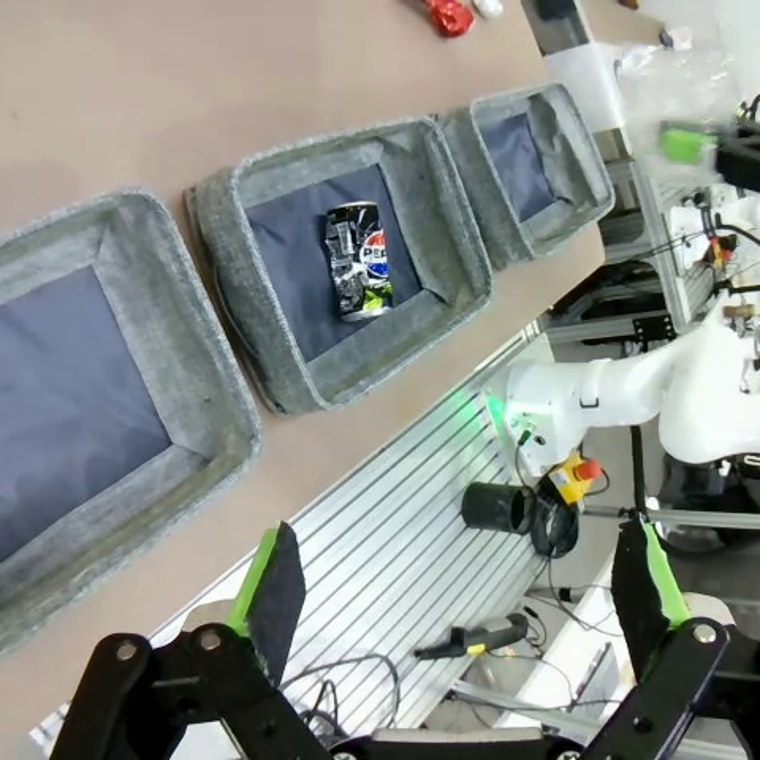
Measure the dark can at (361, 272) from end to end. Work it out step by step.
True span ~ 11.1 cm
Edge pixels: (348, 205), (370, 317)
Apparent span = sqrt((370 - 348)**2 + (317 - 205)**2) = 114 px
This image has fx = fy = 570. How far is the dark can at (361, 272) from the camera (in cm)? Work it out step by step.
Depth = focal length * true span / apparent span = 570 * 11.1 / 114 = 55.5 cm
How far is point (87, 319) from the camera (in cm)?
38.6
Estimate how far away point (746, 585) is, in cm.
291.6
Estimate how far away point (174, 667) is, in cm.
8.9
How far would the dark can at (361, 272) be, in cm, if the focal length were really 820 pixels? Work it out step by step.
Depth = focal length * true span / apparent span = 820 * 11.1 / 114 = 79.8 cm
